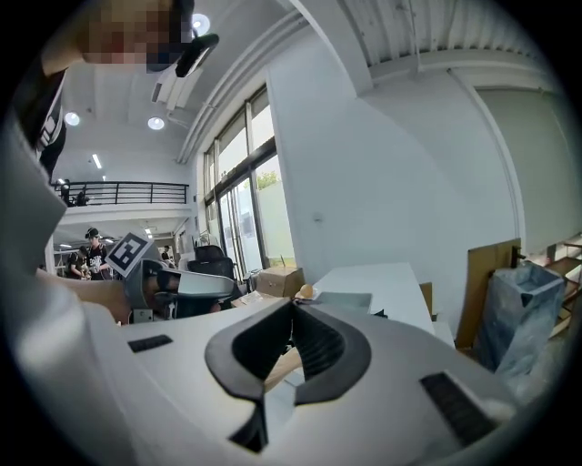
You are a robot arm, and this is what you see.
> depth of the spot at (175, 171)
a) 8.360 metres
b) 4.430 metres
b
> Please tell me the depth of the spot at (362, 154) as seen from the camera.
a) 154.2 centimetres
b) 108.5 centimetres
b
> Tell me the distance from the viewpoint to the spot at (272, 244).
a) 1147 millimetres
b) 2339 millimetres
b
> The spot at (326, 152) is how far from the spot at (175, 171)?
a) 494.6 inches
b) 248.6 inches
b
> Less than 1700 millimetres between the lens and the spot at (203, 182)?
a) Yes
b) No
b
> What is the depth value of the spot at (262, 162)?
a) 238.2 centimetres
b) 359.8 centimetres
a
